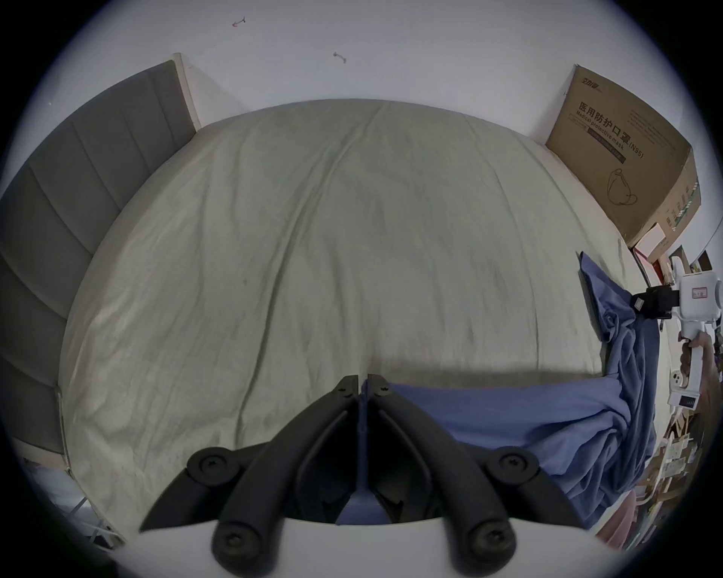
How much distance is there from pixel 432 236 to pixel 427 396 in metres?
0.159

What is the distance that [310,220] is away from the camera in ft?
0.732

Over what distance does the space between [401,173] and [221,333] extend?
29.7 cm

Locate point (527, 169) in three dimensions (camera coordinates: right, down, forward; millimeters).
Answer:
(390, -286, 352)

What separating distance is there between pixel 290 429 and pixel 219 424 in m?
0.121

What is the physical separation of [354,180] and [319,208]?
0.071 metres

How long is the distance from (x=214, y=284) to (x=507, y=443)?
1.022ft

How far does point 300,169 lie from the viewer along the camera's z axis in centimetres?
27.6

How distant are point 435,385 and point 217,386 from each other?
0.573 ft

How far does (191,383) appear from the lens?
0.135m

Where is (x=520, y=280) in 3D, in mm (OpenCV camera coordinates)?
(177, -11, 197)

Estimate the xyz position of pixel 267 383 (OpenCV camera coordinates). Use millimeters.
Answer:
(-72, 72, 144)

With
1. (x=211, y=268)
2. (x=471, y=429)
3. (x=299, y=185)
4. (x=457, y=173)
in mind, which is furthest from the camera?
(x=457, y=173)

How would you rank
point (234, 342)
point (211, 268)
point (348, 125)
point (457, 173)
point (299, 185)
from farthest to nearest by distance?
point (348, 125) → point (457, 173) → point (299, 185) → point (211, 268) → point (234, 342)

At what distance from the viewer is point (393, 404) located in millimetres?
78

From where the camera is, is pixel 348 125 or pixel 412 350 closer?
pixel 412 350

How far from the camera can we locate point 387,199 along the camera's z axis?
245mm

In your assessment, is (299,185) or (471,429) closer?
(471,429)

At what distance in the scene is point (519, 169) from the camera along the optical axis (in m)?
0.340

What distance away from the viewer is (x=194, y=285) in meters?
0.180

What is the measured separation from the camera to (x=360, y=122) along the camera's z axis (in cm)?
38.9

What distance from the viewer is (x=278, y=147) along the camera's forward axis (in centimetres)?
32.0

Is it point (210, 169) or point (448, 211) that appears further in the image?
point (210, 169)
